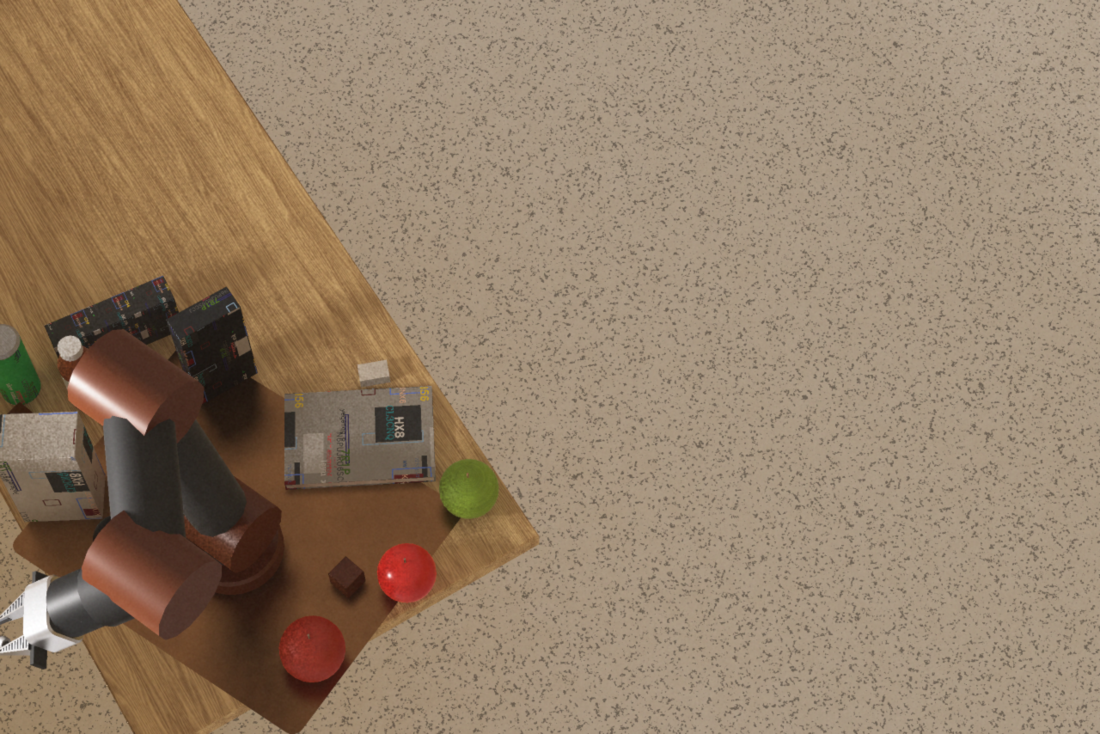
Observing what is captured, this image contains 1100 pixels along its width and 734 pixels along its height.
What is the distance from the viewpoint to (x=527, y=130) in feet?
12.50

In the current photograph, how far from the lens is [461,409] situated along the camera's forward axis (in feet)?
11.64

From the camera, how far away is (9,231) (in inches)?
117.46

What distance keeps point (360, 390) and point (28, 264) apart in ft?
1.67

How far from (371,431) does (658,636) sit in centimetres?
75.4

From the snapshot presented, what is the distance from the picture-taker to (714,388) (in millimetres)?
3566

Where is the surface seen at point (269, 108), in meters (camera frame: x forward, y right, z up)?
(3.834, -0.500, 0.460)

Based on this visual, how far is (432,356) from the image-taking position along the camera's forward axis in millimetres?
3596

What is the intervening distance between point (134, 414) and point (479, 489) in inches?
24.12

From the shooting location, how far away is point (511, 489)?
11.418 feet

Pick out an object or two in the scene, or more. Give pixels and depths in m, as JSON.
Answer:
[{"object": "cube", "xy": [346, 577], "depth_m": 2.703}, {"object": "box", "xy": [120, 312], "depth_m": 2.824}]

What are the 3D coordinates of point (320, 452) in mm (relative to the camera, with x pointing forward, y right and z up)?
(2805, -298, -111)

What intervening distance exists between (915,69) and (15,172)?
5.448 feet

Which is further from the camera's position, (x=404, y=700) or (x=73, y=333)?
(x=404, y=700)

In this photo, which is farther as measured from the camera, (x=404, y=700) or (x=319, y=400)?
(x=404, y=700)

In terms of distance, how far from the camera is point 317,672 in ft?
8.60

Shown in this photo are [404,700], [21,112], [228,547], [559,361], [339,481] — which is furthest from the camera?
[559,361]

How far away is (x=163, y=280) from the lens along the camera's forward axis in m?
2.85
